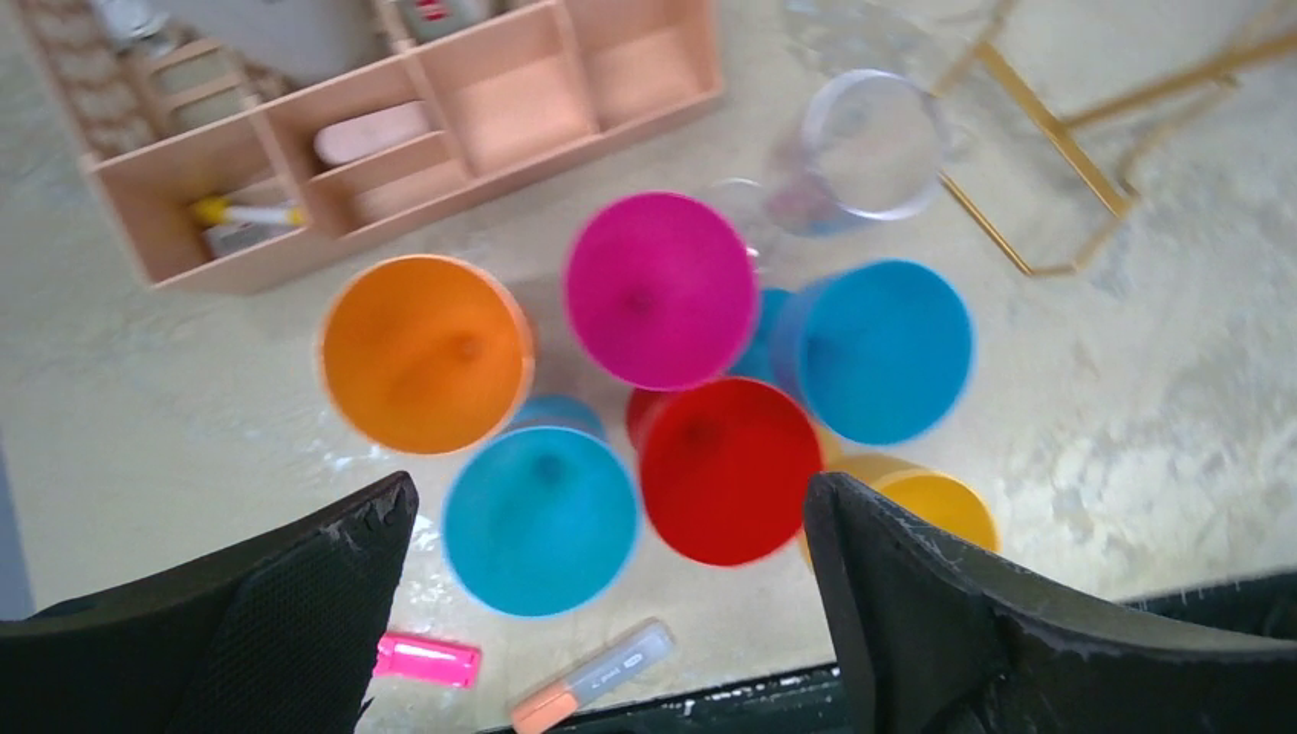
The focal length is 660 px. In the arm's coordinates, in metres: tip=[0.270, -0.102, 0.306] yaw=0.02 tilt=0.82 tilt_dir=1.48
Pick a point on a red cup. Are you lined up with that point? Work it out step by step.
Red cup: at (722, 436)
Spot straight below the gripper: (591, 401)
Error right in the image ≈ 0.059 m
Error up in the image ≈ -0.008 m
Image right, in the arm's axes = (cos(yaw), sin(yaw)) = (cos(0.02), sin(0.02)) = (1.000, 0.020)
Image up, in the arm's axes = (-sin(yaw), cos(yaw)) = (-0.020, 1.000)
Move = error right × image right + error up × image up = 0.059 × (1.000, 0.020) + (-0.008) × (-0.020, 1.000) = (0.059, -0.007) m
Target = tip + move = (0.270, -0.102) + (0.059, -0.007) = (0.329, -0.109) m
Length of the move = √(0.059² + (-0.007)²) = 0.059 m
Lined up (within 0.02 m)? 0.059 ≥ 0.02, so no
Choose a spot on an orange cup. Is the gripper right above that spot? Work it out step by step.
Orange cup: at (425, 340)
Spot straight below the gripper: (591, 401)
Error right in the image ≈ -0.089 m
Error up in the image ≈ 0.039 m
Image right, in the arm's axes = (cos(yaw), sin(yaw)) = (cos(0.02), sin(0.02)) = (1.000, 0.020)
Image up, in the arm's axes = (-sin(yaw), cos(yaw)) = (-0.020, 1.000)
Move = error right × image right + error up × image up = -0.089 × (1.000, 0.020) + 0.039 × (-0.020, 1.000) = (-0.090, 0.037) m
Target = tip + move = (0.270, -0.102) + (-0.090, 0.037) = (0.180, -0.065) m
Length of the move = √((-0.090)² + 0.037²) = 0.097 m
Lined up (within 0.02 m)? 0.097 ≥ 0.02, so no
